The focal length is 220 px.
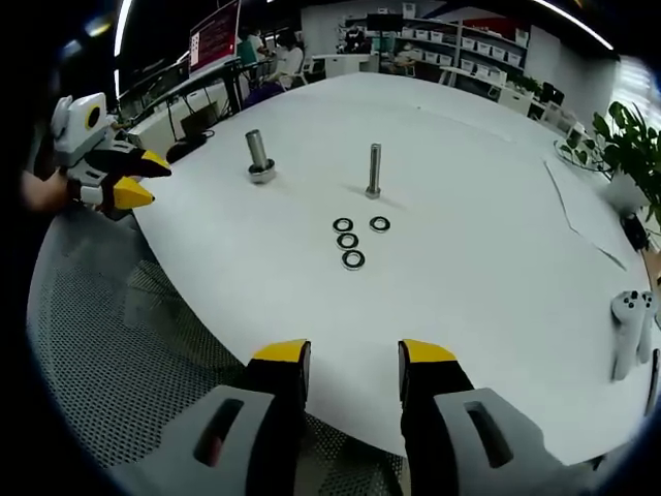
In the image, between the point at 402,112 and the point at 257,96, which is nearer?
the point at 402,112

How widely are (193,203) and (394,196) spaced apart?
0.267 metres

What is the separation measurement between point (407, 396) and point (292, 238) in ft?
0.543

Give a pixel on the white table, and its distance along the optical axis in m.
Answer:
(475, 239), 0.189 m

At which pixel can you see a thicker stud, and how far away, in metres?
(256, 155), 0.234 metres

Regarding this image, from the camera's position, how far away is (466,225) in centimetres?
20.1

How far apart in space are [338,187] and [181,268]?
199 mm

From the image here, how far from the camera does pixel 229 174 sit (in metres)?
0.285

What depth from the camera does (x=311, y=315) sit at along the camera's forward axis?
154 millimetres

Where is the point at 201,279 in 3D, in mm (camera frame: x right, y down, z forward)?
(-136, 33, 175)

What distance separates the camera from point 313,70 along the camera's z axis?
9.557ft

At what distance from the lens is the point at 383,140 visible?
317 mm

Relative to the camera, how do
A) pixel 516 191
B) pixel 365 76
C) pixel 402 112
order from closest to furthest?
1. pixel 516 191
2. pixel 402 112
3. pixel 365 76

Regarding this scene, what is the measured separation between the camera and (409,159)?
0.278 m

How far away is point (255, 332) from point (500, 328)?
0.637 feet

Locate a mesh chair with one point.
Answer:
[115,340]

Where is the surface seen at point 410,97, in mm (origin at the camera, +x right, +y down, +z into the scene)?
(197, -435, 511)

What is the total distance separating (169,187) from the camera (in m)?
0.291

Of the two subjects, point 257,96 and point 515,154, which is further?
point 257,96

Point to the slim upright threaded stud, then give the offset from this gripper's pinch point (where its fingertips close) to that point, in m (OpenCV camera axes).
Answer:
[375,172], offset (0.021, -0.129, 0.080)

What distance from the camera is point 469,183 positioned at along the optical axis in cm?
24.5
